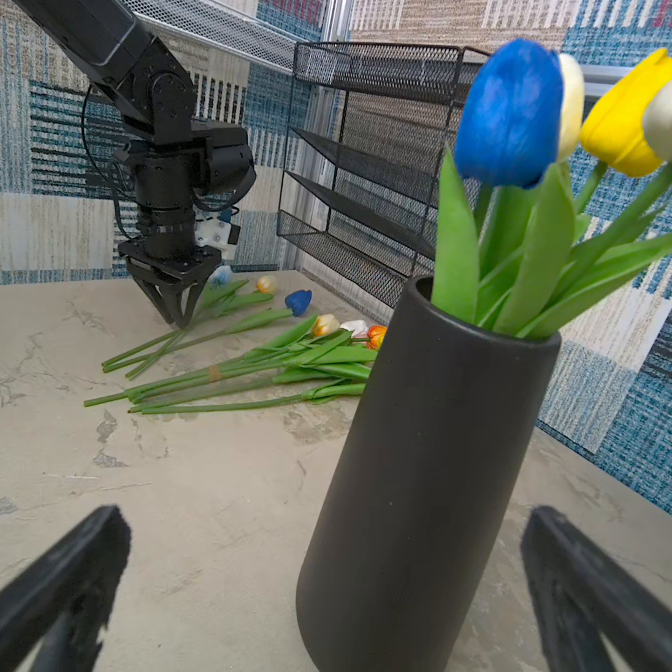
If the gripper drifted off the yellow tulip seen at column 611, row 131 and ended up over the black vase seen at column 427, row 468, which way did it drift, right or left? Left
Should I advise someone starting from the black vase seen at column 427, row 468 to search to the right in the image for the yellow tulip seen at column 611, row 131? Yes
